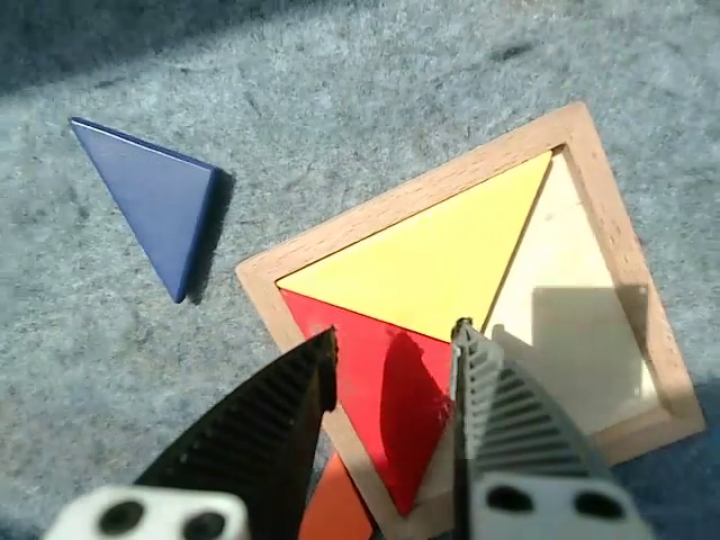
What's the distance to the yellow triangle near (428, 264) from the camera position?
A. 9.3 inches
B. 13.3 inches
C. 4.5 inches
D. 6.5 inches
D. 6.5 inches
For this image, determine the depth of the tray near (613, 219).
A. 6.3 inches
B. 4.3 inches
A. 6.3 inches
How far is it from the tray near (613, 219) over to the spot at pixel (372, 329)?
A. 3.3 inches
B. 5.1 inches
A. 3.3 inches
Let me know the depth of the spot at pixel (372, 329).
A. 11.7 inches
B. 6.7 inches
B. 6.7 inches
What's the camera's distance to the spot at pixel (510, 494)?
A. 11.0 inches
B. 21.3 inches
C. 2.9 inches
D. 5.7 inches
C. 2.9 inches
dist the spot at pixel (262, 521) to the yellow triangle near (428, 264)?
A. 0.5 inches
B. 1.0 inches
C. 2.0 inches
D. 4.0 inches
D. 4.0 inches
Which one is more distant from the lens: the spot at pixel (262, 521) or the spot at pixel (137, 198)?
A. the spot at pixel (262, 521)
B. the spot at pixel (137, 198)
B. the spot at pixel (137, 198)
Give me the direct distance from the spot at pixel (137, 198) to the spot at pixel (510, 494).
A. 5.4 inches
B. 8.3 inches
A. 5.4 inches
